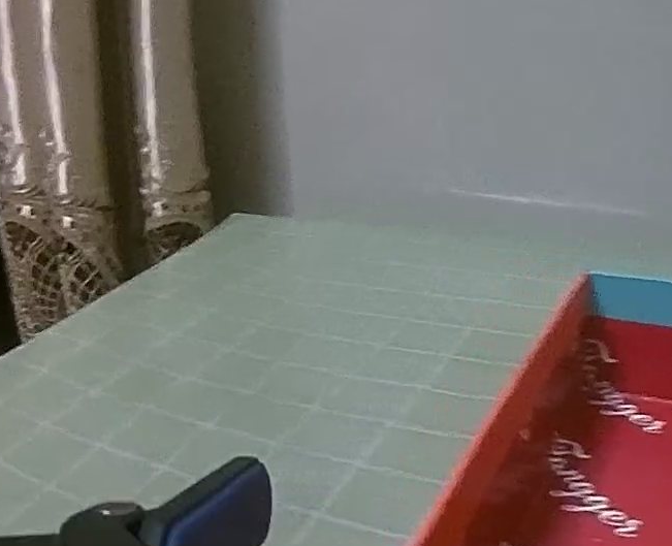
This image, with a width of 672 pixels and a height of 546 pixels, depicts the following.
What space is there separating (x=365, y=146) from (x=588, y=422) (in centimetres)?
35.9

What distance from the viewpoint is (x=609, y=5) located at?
481 millimetres

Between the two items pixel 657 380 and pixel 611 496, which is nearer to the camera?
pixel 611 496

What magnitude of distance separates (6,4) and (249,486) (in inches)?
22.13

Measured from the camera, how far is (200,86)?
2.197ft

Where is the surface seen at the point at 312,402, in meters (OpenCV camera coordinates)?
(-0.012, 0.059, 0.350)

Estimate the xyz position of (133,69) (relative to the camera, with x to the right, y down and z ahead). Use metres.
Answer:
(-0.166, -0.159, 0.586)

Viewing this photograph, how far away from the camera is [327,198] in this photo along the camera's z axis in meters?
0.649

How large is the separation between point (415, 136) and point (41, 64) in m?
0.302

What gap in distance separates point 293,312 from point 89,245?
0.231 meters

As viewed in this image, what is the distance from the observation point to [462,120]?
0.564 metres

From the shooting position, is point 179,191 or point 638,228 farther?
point 179,191

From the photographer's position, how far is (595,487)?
266 mm

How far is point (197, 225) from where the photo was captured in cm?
63.4

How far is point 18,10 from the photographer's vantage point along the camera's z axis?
559 mm

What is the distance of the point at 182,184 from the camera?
620mm

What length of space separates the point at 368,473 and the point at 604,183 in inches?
12.76

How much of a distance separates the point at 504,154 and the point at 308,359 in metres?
0.254

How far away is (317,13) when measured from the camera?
0.598 m

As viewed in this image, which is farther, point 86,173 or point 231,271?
point 86,173

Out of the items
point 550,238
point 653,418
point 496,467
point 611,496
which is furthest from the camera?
point 550,238

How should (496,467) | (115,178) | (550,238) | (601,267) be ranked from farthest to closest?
1. (115,178)
2. (550,238)
3. (601,267)
4. (496,467)

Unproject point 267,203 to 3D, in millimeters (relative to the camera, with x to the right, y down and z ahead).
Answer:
(-61, -61, 680)
